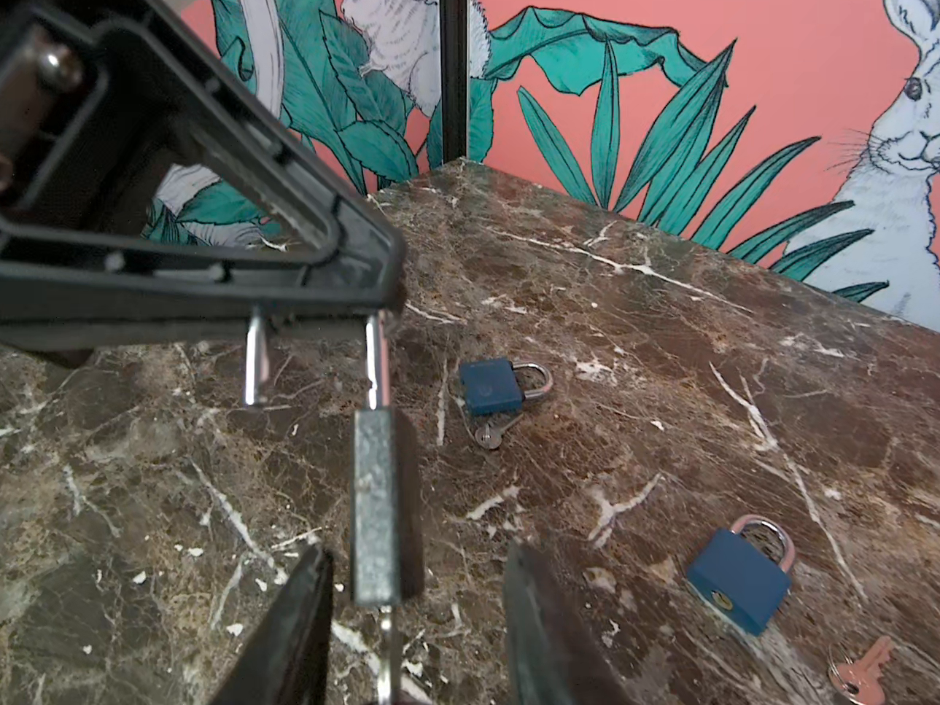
If the image were flipped horizontally, which would be further left, the silver padlock seen at [377, 503] or the key seen at [863, 675]?
Answer:
the key
From the camera's view, can you rule out the key seen at [863, 675] being to the left of the silver padlock seen at [377, 503]?
Answer:
yes
Does reaching the key seen at [863, 675] with the camera take a longer move than reaching the silver padlock seen at [377, 503]?
Answer:
yes
Of the statements the silver padlock seen at [377, 503] is nearer or the key seen at [863, 675] is nearer, regarding closeness to the lens, which one is an error?
Answer:
the key is nearer
After a quarter turn clockwise of the image, which of the silver padlock seen at [377, 503] or the key seen at [863, 675] lies closer to the left edge?
Answer:
the key
